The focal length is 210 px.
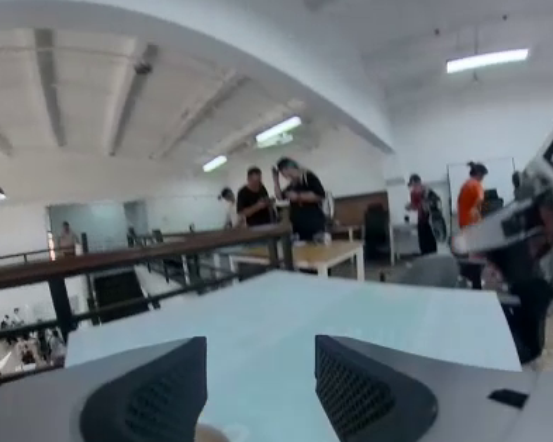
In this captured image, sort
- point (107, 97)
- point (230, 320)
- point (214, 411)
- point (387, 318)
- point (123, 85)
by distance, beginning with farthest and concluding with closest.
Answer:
1. point (107, 97)
2. point (123, 85)
3. point (230, 320)
4. point (387, 318)
5. point (214, 411)

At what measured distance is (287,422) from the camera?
0.237 metres

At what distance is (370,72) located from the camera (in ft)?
10.165

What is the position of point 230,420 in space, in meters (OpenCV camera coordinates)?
(-0.065, 0.304, 0.242)

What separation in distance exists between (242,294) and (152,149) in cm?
583.2

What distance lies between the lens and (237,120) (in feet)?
15.220

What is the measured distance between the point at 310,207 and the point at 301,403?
221.3 centimetres

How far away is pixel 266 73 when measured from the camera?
4.678 feet

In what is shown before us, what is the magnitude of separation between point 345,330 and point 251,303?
36.0 centimetres

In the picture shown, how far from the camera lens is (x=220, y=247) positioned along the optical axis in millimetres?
1039

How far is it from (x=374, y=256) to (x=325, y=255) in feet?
10.258

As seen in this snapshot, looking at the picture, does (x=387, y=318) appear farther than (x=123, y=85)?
No

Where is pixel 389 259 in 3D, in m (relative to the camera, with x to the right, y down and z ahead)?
(2.279, 0.754, 4.028)

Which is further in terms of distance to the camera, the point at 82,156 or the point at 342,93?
the point at 82,156

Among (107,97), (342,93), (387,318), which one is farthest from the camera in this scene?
(107,97)

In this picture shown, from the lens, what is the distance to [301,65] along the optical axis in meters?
1.615

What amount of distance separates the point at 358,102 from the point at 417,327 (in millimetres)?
2808

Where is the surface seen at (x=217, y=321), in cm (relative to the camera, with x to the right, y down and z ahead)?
(-17.9, 31.0, 59.6)

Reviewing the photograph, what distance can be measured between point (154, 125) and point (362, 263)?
5127 mm

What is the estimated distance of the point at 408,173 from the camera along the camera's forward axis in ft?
12.459

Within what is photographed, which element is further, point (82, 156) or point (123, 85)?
point (82, 156)

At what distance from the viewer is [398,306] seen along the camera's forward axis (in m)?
0.591

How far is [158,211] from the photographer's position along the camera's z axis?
198.53 inches
